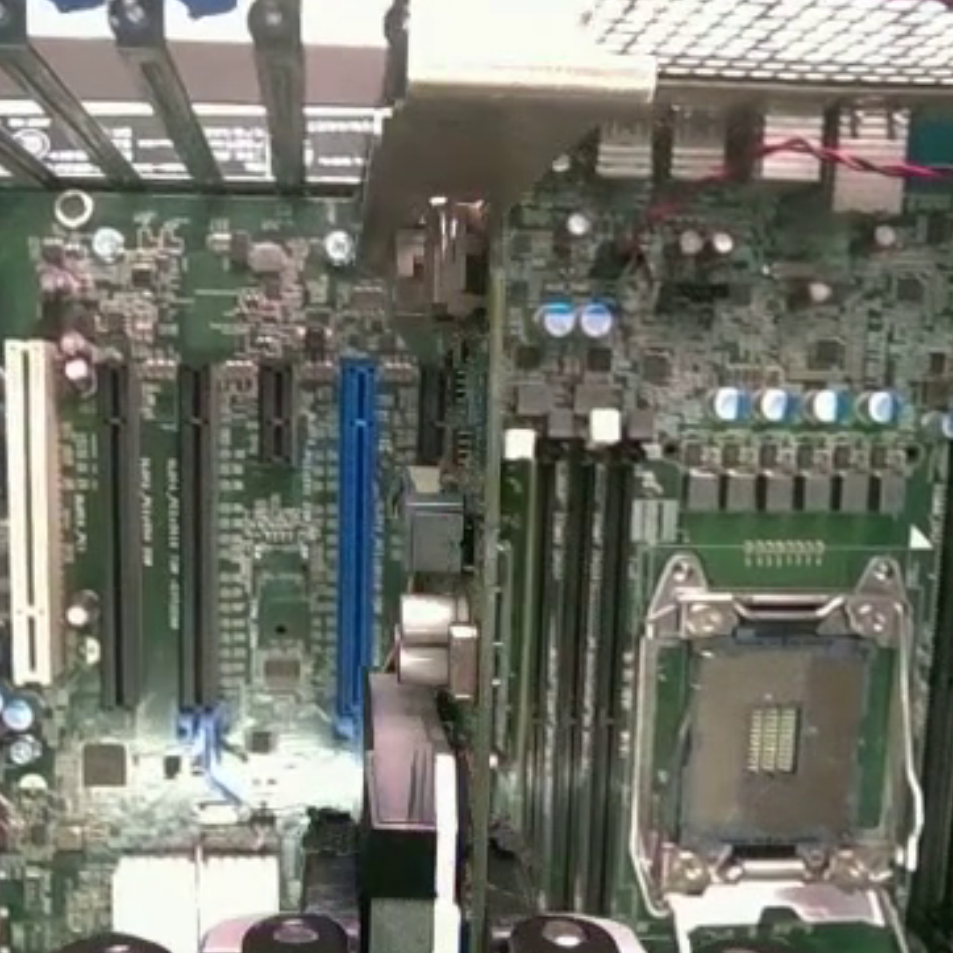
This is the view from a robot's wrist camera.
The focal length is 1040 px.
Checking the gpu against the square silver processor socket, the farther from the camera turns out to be the square silver processor socket.
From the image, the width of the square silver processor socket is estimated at 3 in.
